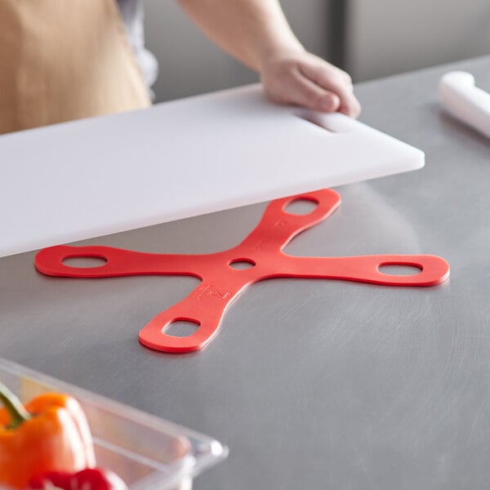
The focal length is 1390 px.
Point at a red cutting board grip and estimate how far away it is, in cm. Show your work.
Location: (238, 270)
Edge pixels: (38, 270), (440, 257)
Apparent size = sqrt((440 - 38)^2 + (270 - 257)^2) = 402 px
Actual size ≈ 29.0 cm
Distance from the camera = focal length * actual size / apparent size = 1390 * 29.0 / 402 = 100.3 cm
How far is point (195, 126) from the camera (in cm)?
114.3
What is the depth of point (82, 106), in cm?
134.5
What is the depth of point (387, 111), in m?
1.283
